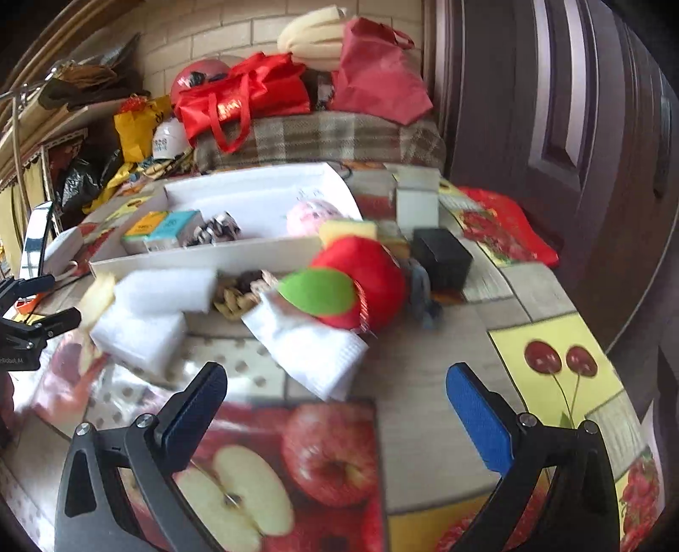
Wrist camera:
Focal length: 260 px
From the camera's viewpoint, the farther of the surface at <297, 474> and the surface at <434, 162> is the surface at <434, 162>.
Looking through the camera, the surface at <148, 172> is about 692 millimeters away.
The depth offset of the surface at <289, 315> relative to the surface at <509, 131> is -412 millimeters.
